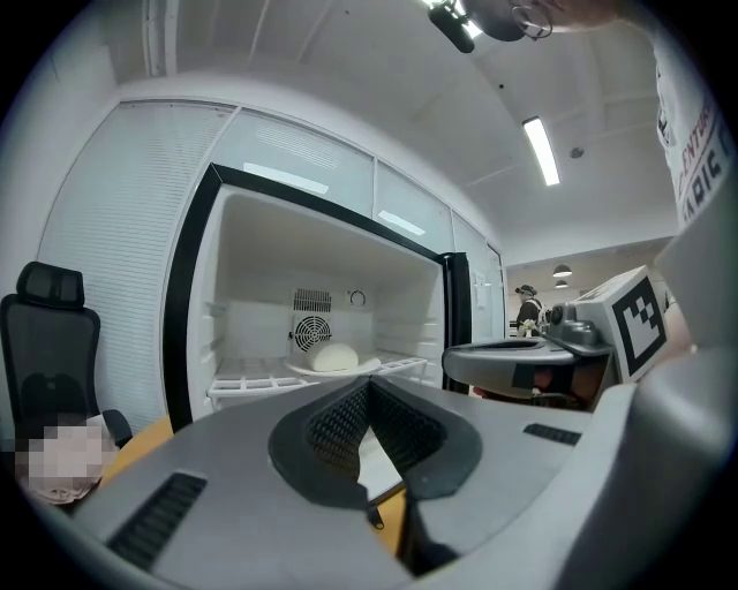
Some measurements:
Query: How far into the scene is the spot at pixel (x=507, y=209), counting from the camera?
Result: 252.6 centimeters
Query: Work out how far the plate at pixel (x=367, y=365) is from the camera's viewpoint.
Result: 25.1 centimeters
Query: Guess how far the spot at pixel (x=265, y=233) is from the lens.
Result: 18.4 centimeters
Query: From the spot at pixel (x=268, y=216), how far is the plate at pixel (x=367, y=365)?
Result: 23.6 centimeters
Query: closer one? the spot at pixel (x=254, y=340) / the spot at pixel (x=247, y=227)
Result: the spot at pixel (x=247, y=227)
Query: I want the depth gap: how far behind the spot at pixel (x=268, y=216) is the spot at pixel (x=394, y=307)?
Result: 25.0 centimeters
